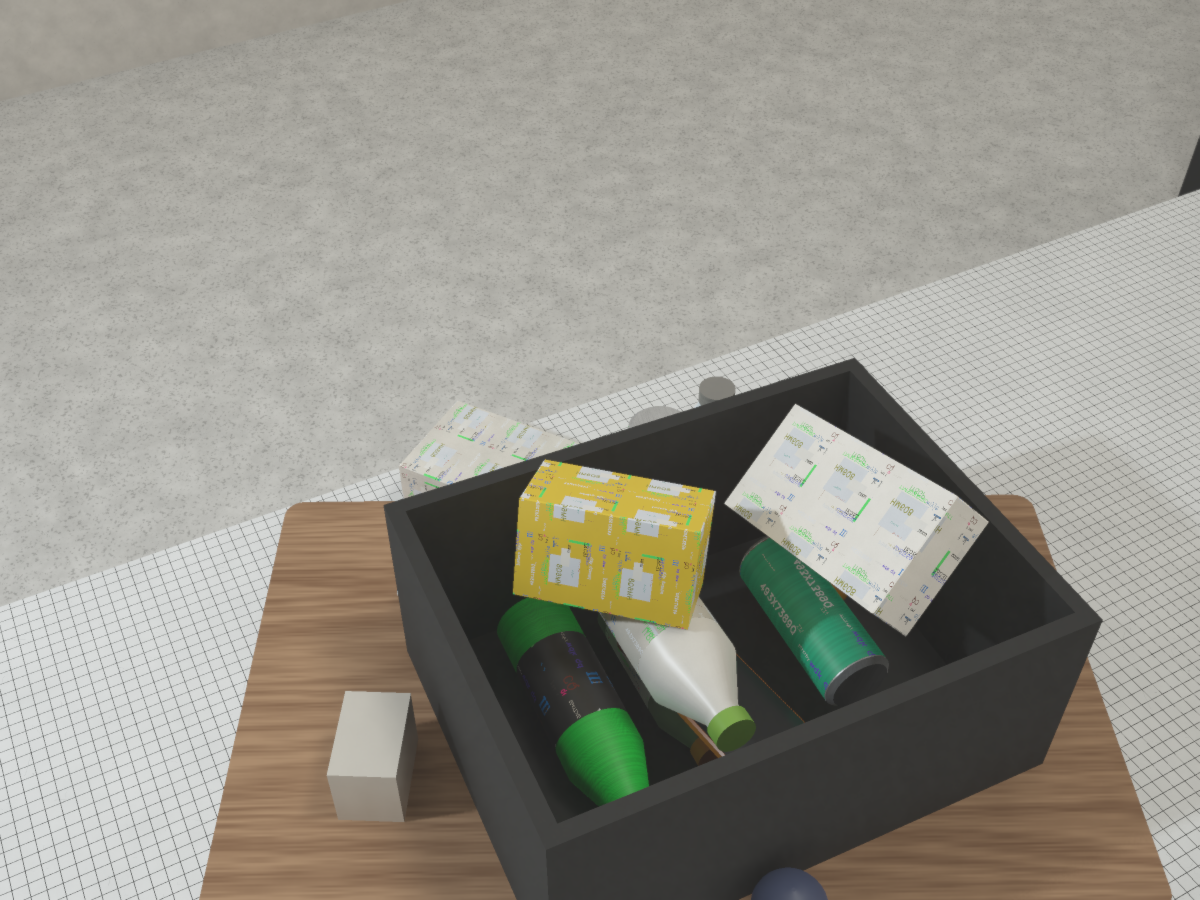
The width across the box at (613, 543) works out to 130 millimetres.
The width across the block at (373, 756) works out to 60 millimetres.
The distance from the box at (613, 543) to the block at (373, 756) is 229 millimetres.
